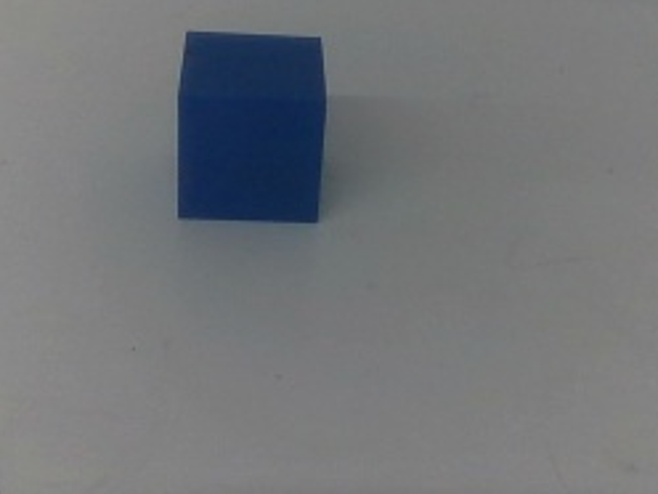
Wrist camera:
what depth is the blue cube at 41.5 centimetres
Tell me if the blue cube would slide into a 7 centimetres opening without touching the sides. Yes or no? yes
